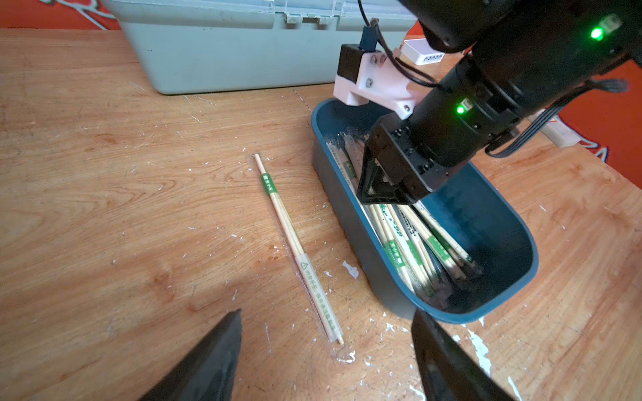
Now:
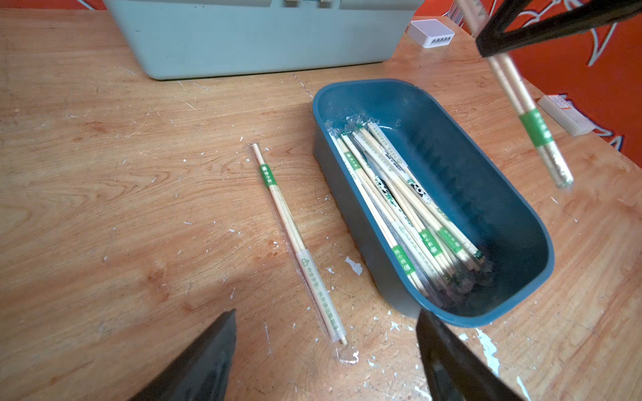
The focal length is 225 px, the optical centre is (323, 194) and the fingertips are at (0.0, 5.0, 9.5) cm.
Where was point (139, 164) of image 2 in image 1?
[147, 173]
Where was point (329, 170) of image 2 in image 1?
[326, 179]
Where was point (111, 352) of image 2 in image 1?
[118, 350]
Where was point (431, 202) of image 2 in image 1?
[424, 208]
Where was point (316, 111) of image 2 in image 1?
[314, 124]
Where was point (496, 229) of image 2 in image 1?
[486, 235]
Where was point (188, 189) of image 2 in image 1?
[193, 196]
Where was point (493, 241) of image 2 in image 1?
[483, 246]
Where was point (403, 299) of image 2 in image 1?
[398, 301]
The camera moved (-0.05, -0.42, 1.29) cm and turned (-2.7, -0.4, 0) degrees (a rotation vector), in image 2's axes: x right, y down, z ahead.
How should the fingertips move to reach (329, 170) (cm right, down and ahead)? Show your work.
Same point in image 1: (326, 179)
Lens distortion: small
With the camera's turn undone = (326, 179) rotated by (2.7, 0.4, 0) degrees = (328, 168)
Shift in y = 168 - 170 = -2 px, too small to triangulate
Depth ≈ 23.2 cm
Right of the camera ≈ 0.5 cm
Down from the camera ≈ -2.3 cm
Offset = (right, down, depth) - fingertips = (0.5, -2.3, 23.2) - (0.0, 5.0, 9.5) = (0.5, -7.3, 13.7) cm
Between the fingers? no
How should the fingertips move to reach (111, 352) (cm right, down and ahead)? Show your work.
Same point in image 1: (118, 350)
Lens distortion: small
With the camera's turn undone = (118, 350) rotated by (2.7, 0.4, 0) degrees = (127, 334)
Shift in y = 334 - 352 = -18 px
Pixels from centre = 334 - 194 = 140 px
Depth = (focal length · move down - pixels from centre · move ahead) / shift = (225 · (-0.42) - 140 · 1.29) / (-18) = (-94.5 - 180.6) / (-18) = -275.1 / (-18) = 15.3 cm
Right of the camera ≈ -14.6 cm
Down from the camera ≈ 10.1 cm
Offset = (right, down, depth) - fingertips = (-14.6, 10.1, 15.3) - (0.0, 5.0, 9.5) = (-14.6, 5.1, 5.8) cm
Between the fingers? no
